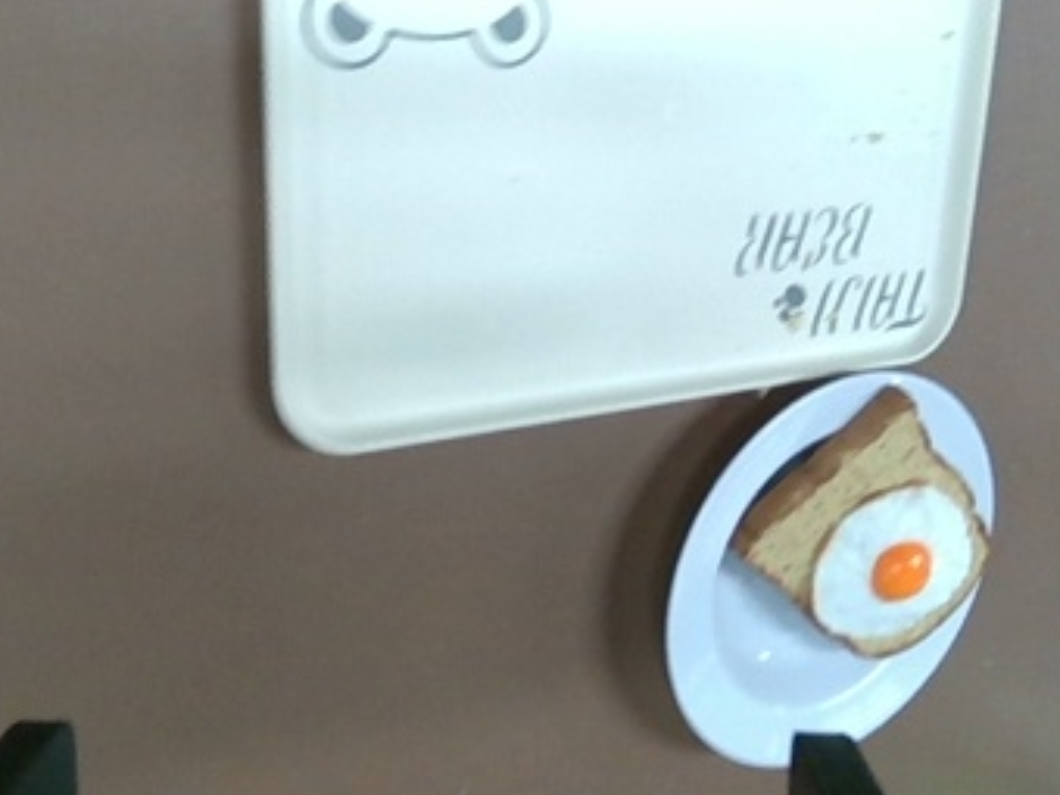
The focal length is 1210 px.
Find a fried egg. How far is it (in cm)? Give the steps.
Location: (893, 562)
Opposite edges: (829, 629), (955, 503)
Apparent span = √((955 - 829)² + (629 - 503)²) = 178 px
Actual span ≈ 9.3 cm
Distance from the camera = focal length × actual span / apparent span = 1210 × 9.3 / 178 = 63.2 cm
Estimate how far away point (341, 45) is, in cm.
46.2
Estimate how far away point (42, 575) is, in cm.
46.2
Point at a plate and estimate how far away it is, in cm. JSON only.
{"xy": [631, 60], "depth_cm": 52.3}
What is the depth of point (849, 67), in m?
0.58
